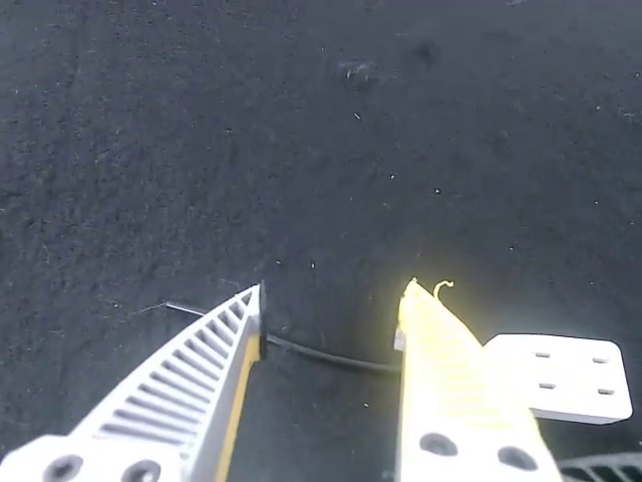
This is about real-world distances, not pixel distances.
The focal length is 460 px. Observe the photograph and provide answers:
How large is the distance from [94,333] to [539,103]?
266 mm

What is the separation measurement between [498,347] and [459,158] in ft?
0.353

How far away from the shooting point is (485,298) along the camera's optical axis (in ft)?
0.686

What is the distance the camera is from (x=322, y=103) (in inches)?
10.32

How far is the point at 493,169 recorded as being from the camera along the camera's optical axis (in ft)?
0.804

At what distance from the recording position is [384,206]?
23.0cm

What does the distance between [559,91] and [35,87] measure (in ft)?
0.997

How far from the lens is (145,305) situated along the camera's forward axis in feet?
0.650

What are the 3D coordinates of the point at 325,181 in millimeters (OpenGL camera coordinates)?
(8, 27, -236)

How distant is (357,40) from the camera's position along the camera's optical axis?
11.40 inches

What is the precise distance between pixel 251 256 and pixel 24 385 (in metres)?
0.103

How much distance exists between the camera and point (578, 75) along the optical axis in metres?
0.283

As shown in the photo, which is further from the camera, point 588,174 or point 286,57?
point 286,57

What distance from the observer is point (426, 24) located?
299 millimetres

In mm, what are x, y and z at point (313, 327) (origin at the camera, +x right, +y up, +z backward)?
(2, -41, -198)

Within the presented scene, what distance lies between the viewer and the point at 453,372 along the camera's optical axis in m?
0.091

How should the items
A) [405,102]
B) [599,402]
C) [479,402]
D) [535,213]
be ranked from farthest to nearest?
[405,102], [535,213], [599,402], [479,402]

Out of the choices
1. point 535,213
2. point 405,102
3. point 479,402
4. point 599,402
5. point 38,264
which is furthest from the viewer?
point 405,102

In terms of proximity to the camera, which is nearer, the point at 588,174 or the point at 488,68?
the point at 588,174

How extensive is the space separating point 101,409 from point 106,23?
275 mm

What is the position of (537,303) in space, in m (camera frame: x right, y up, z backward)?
(0.104, -0.032, -0.209)

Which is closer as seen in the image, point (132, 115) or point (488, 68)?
point (132, 115)

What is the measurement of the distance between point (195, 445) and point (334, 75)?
0.783 ft
